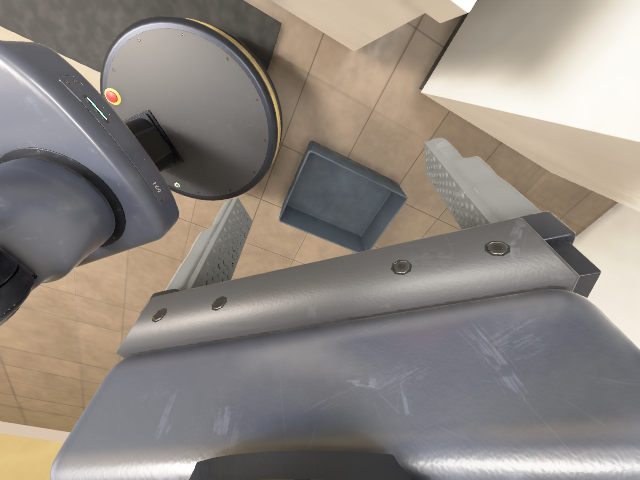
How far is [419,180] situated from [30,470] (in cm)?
497.3

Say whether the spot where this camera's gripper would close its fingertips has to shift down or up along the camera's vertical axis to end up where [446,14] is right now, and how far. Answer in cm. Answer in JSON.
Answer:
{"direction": "up", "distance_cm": 17.1}

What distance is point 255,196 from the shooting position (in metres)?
1.311

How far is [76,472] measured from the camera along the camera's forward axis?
4.9 centimetres

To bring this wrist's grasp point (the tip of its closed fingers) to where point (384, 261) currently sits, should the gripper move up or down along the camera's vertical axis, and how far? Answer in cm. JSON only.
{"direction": "down", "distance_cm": 3.7}

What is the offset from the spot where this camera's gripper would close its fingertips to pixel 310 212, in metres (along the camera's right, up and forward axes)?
(-0.055, 0.114, 1.200)

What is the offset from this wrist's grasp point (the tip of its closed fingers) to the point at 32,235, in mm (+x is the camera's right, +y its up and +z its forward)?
(-341, -27, 146)

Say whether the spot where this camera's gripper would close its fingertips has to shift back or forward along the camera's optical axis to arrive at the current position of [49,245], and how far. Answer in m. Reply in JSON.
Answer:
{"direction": "forward", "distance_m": 0.158}

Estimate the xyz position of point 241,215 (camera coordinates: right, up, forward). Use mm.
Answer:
(-48, 15, 156)

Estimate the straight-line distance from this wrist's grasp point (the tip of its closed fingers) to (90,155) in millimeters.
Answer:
372

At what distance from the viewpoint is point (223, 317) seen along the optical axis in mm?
67

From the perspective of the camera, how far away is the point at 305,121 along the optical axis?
3.657ft

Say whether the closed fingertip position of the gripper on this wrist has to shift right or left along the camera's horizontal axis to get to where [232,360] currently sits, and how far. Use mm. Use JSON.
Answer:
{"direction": "left", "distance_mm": 24}

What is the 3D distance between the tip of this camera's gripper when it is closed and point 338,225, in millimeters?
1249

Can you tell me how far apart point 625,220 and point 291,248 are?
5.612 ft

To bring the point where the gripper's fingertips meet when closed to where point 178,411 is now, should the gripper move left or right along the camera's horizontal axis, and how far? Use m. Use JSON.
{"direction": "left", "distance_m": 0.033}

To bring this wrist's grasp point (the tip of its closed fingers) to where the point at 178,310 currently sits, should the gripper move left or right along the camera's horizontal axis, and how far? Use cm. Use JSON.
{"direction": "left", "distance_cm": 4.7}

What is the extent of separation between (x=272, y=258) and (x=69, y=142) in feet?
4.028

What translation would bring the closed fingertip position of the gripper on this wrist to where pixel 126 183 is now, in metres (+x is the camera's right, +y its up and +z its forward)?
(-0.282, 0.049, 0.213)

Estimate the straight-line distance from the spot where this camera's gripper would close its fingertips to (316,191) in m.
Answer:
1.154
